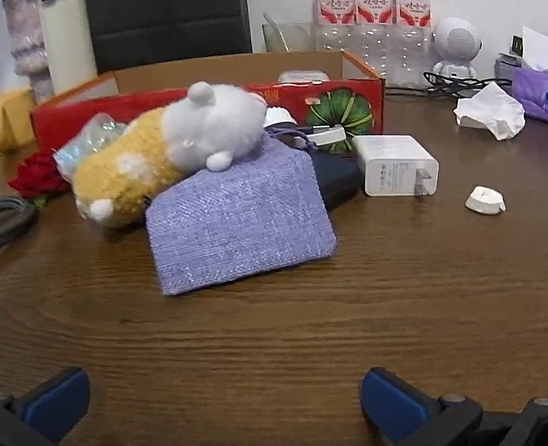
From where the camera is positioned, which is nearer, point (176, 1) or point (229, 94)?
point (229, 94)

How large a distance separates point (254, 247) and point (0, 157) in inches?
18.50

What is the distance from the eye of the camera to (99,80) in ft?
1.660

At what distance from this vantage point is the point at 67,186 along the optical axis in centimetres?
34.7

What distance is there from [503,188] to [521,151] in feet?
0.405

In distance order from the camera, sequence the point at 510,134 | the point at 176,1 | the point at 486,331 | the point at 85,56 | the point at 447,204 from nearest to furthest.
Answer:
the point at 486,331 < the point at 447,204 < the point at 510,134 < the point at 85,56 < the point at 176,1

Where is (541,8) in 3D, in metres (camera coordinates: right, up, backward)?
(0.505, 0.414, -0.594)

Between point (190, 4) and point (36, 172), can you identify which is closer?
point (36, 172)

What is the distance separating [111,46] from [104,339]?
54.4 cm

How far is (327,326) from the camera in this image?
0.191 meters

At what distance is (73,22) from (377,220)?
45.5cm

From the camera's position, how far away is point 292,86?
13.26 inches

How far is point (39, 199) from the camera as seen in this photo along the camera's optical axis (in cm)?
33.2

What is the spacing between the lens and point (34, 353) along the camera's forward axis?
0.583 feet

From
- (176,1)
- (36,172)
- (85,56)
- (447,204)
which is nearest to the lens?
(447,204)

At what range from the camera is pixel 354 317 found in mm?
196

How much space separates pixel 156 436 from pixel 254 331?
0.225 ft

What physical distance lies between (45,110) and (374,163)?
0.299 metres

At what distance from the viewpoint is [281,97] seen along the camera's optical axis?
33.9 cm

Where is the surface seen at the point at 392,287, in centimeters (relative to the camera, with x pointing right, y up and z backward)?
(6.3, -3.2, -21.4)

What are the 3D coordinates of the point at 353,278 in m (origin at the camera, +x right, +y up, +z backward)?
(0.043, -0.029, -0.222)

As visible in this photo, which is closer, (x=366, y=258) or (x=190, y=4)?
(x=366, y=258)

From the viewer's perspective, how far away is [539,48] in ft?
1.704
